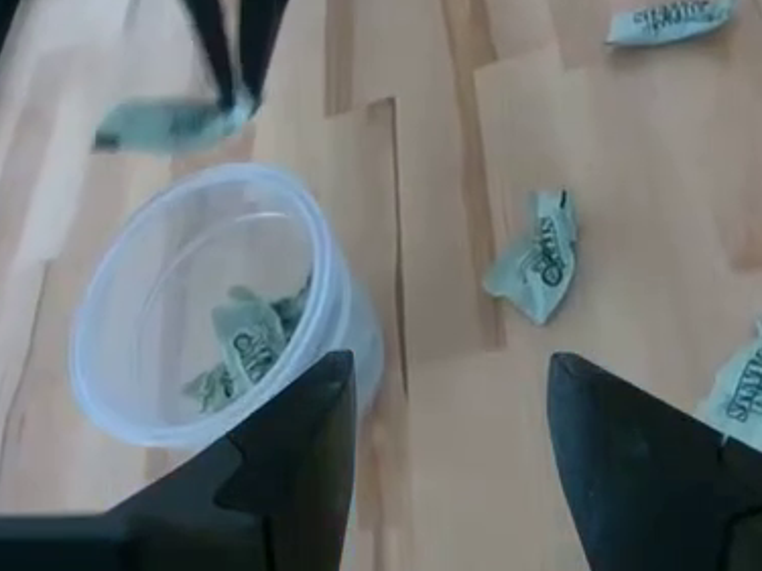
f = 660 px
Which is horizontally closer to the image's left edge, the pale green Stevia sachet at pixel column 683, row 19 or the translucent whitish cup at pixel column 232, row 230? the translucent whitish cup
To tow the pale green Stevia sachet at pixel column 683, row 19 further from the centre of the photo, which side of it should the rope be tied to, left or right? right
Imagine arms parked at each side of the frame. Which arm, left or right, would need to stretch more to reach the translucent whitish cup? right
